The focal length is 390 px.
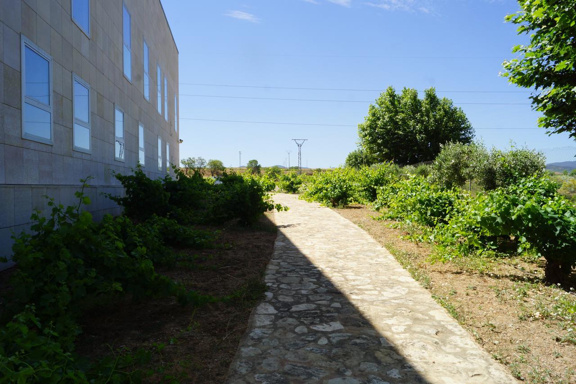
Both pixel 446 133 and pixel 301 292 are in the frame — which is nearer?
pixel 301 292

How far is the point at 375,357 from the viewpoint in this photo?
3.37 meters

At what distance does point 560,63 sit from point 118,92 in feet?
39.2

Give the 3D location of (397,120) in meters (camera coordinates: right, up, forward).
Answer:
(10.72, 6.95, 37.91)

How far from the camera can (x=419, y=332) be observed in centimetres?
391

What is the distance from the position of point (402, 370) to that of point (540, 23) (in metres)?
12.0

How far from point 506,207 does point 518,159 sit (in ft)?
60.9

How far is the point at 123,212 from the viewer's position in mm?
10055

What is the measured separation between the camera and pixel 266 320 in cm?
418

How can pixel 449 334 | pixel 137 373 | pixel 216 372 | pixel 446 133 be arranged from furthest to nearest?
pixel 446 133 → pixel 449 334 → pixel 216 372 → pixel 137 373

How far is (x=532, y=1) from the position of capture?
412 inches

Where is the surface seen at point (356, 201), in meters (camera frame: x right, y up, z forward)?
(3.44, -0.47, 19.41)

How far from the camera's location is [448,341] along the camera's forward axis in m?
3.73

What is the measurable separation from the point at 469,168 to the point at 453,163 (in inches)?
107

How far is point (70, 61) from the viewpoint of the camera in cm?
780

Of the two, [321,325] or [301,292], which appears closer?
[321,325]

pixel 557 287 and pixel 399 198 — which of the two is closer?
pixel 557 287

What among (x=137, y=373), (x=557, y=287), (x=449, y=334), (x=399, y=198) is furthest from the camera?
(x=399, y=198)

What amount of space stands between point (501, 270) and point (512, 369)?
10.8 ft

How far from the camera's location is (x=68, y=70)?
7699 millimetres

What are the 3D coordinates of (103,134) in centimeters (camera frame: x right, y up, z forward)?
(-463, 144, 972)

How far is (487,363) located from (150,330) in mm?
3098

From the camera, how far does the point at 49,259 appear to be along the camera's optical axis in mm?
3318
